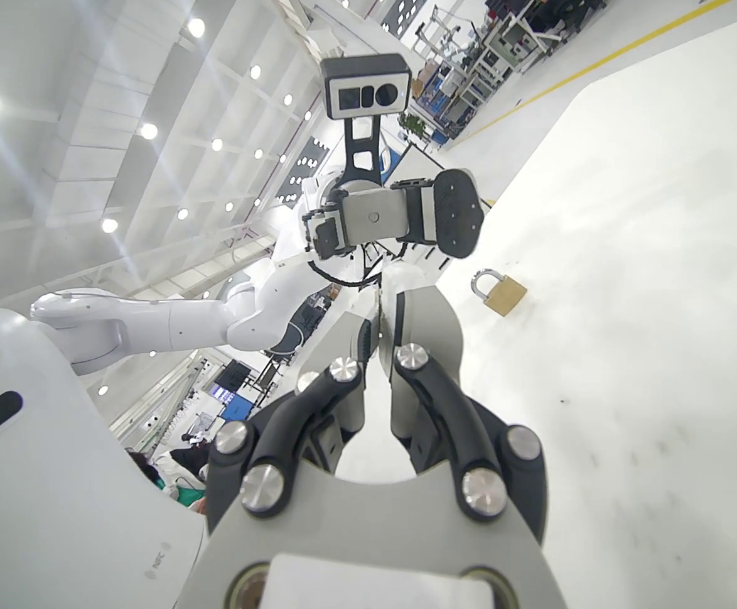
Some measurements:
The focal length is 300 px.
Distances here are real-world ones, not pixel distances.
Euclidean the point at (342, 435)–the point at (577, 223): 386 mm
the point at (342, 435)/the point at (577, 223) farther from lens: the point at (577, 223)
proximity winner the point at (52, 486) vs the point at (660, 405): the point at (660, 405)
depth at the point at (658, 246): 241 mm
the point at (602, 313)–the point at (660, 405) distance: 94 mm
the point at (602, 313) depth from viewpoint: 256 mm
